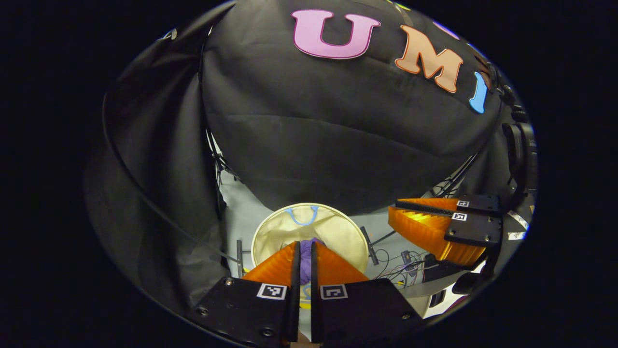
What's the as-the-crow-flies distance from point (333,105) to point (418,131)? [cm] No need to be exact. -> Roughly 35 cm in a straight line.
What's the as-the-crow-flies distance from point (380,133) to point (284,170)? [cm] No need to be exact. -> Roughly 42 cm in a straight line.
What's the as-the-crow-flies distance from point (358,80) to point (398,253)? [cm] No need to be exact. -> Roughly 116 cm in a straight line.
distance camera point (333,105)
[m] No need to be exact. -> About 0.44 m.
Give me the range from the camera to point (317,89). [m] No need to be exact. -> 0.41 m, roughly.
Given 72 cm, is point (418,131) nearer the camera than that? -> yes
